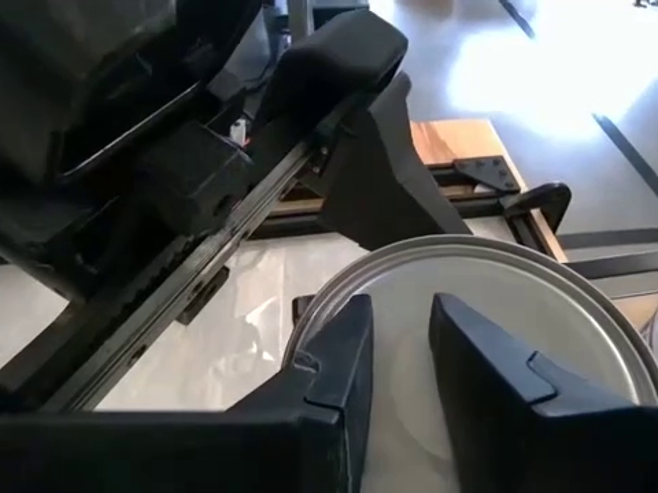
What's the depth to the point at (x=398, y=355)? 4.0 in
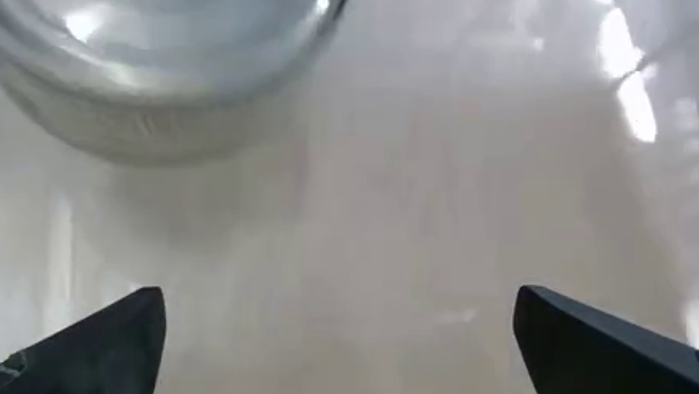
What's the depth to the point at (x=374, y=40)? 10.7 in
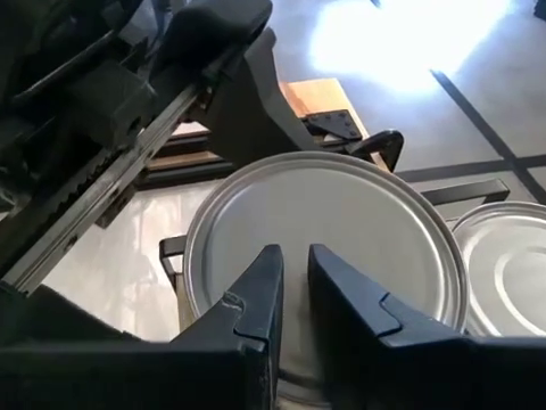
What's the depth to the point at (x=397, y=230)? 4.6 in
